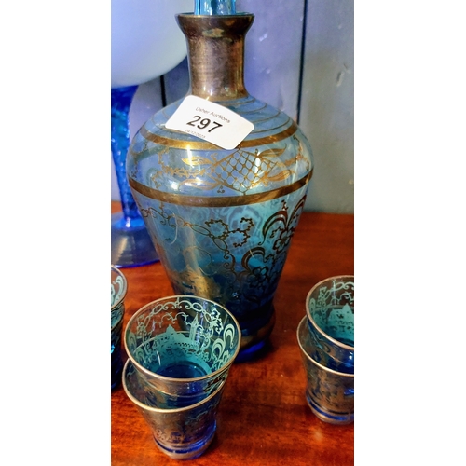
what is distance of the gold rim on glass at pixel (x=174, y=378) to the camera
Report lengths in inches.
13.9 inches

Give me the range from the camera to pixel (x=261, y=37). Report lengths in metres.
0.505 metres

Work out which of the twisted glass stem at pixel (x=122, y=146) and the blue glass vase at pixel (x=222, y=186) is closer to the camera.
The blue glass vase

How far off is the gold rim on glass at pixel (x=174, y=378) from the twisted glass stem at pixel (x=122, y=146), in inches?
8.9 inches

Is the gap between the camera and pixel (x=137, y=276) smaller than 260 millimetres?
No

